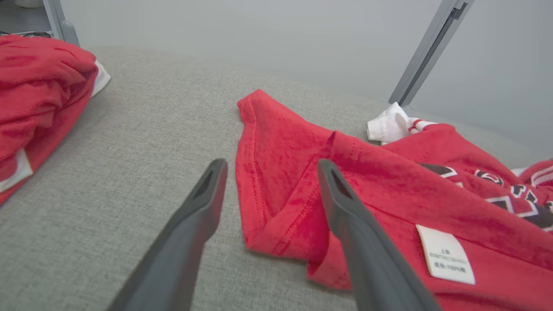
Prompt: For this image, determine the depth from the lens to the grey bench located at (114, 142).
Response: 7.8 inches

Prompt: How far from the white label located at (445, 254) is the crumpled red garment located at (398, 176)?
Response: 2.0 inches

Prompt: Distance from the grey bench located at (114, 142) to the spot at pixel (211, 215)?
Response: 6.4 inches

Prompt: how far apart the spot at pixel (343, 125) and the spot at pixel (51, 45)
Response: 10.8 inches

